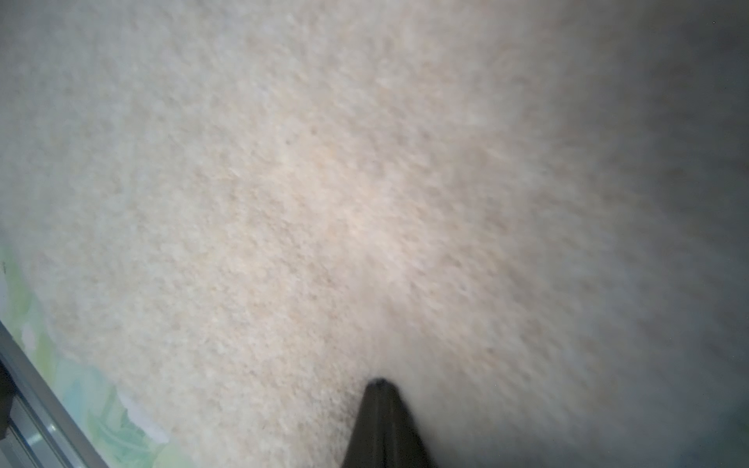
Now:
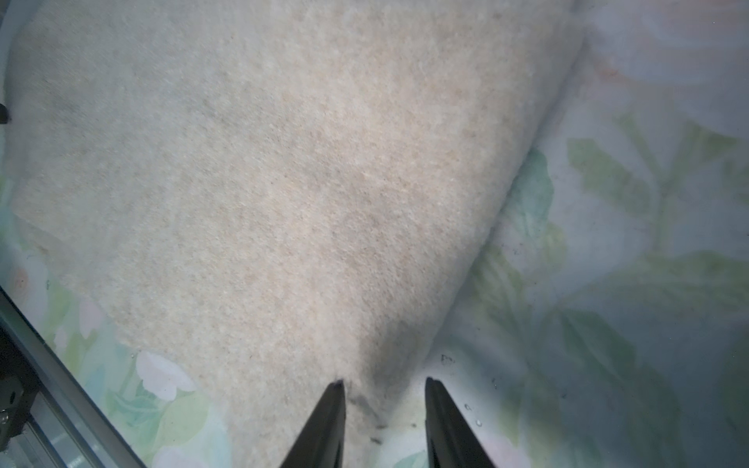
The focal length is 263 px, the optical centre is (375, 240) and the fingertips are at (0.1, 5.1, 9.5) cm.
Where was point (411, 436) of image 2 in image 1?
out of view
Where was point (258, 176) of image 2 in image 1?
[262, 123]
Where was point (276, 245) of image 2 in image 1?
[302, 262]
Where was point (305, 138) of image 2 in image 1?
[356, 51]
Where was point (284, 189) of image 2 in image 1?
[311, 160]
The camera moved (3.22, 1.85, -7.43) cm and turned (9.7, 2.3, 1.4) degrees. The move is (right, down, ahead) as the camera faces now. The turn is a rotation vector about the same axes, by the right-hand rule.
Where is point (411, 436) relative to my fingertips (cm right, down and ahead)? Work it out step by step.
Match in image 1: out of view, so can't triangulate
Depth ≈ 14.1 cm
Right of the camera ≈ 1.9 cm
Down from the camera ≈ 9.8 cm
Offset = (right, down, depth) - fingertips = (1.9, 9.8, 14.1) - (0.1, 5.1, 9.5) = (1.8, 4.7, 4.6) cm
Would the fingertips close on that exact spot? no
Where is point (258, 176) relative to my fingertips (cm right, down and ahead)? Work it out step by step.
Match in image 1: (262, 123)
Lens distortion: small
Corrected for the turn = (262, 123) rotated by (-9.7, -2.3, -1.4) degrees = (254, 174)
Shift in x = 254 - 258 = -4 px, too small to triangulate
Depth ≈ 14.6 cm
Right of the camera ≈ -6.6 cm
Down from the camera ≈ -3.3 cm
Offset = (right, down, depth) - fingertips = (-6.6, -3.3, 14.6) - (0.1, 5.1, 9.5) = (-6.7, -8.4, 5.1) cm
Would the fingertips close on that exact spot? no
